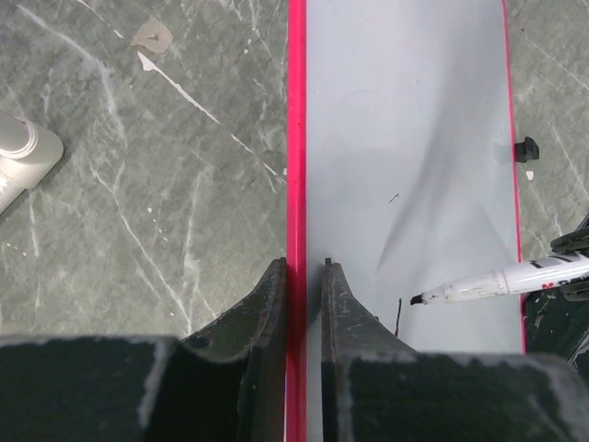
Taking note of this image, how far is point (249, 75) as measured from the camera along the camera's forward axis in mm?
379

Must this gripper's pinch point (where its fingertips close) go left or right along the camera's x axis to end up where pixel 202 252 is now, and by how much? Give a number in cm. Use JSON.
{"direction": "left", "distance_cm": 8.8}

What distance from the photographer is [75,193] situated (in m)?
0.366

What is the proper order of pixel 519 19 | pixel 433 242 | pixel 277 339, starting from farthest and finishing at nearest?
pixel 519 19 > pixel 433 242 > pixel 277 339

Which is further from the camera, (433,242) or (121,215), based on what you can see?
(121,215)

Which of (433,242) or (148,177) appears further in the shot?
(148,177)

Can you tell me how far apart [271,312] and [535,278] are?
8.9 centimetres

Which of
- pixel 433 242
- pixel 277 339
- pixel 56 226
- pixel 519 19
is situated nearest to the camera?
pixel 277 339

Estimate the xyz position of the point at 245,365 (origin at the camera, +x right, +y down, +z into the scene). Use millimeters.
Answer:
(-8, 24, 67)

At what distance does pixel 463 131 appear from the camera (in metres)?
0.254

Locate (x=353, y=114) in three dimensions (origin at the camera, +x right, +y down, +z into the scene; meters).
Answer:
(0.026, -0.047, 0.173)

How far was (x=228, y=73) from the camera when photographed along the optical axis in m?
0.379

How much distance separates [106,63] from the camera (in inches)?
14.84

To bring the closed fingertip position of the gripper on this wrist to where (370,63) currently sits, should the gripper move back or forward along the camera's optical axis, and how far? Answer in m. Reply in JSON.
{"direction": "forward", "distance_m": 0.036}

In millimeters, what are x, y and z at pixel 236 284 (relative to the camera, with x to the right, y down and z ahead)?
(-52, 57, 363)

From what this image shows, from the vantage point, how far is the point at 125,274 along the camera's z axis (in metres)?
0.361

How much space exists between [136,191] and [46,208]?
7.8 cm

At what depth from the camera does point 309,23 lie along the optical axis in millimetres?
157

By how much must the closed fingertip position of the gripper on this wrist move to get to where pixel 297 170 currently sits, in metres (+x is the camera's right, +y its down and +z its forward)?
(-0.005, -0.037, -0.004)

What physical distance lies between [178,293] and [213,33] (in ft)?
0.800

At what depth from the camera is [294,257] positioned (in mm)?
139

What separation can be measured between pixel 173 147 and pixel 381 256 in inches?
10.14

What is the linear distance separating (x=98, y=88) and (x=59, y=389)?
39.8cm

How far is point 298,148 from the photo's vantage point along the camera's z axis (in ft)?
0.479

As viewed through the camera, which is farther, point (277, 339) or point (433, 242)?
point (433, 242)

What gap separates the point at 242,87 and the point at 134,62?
10.0cm

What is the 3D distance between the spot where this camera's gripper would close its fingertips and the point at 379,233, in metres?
0.047
